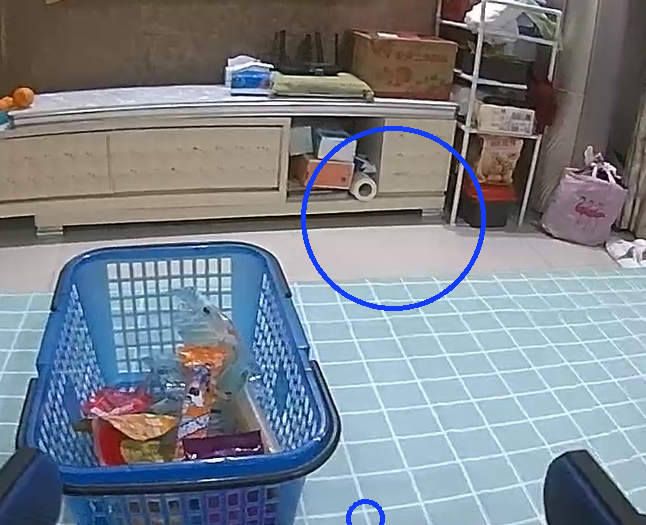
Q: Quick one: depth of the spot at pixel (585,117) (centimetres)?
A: 193
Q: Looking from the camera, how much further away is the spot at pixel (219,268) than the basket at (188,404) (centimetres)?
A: 11
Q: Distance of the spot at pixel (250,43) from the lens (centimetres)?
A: 193
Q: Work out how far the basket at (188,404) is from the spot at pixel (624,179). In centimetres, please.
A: 213
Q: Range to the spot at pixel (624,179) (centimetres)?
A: 203
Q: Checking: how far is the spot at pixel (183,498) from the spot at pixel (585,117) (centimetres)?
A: 207
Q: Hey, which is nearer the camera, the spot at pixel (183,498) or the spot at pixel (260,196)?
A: spot at pixel (183,498)
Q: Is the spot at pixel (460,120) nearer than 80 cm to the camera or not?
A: Nope
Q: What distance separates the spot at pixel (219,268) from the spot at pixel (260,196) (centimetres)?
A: 137
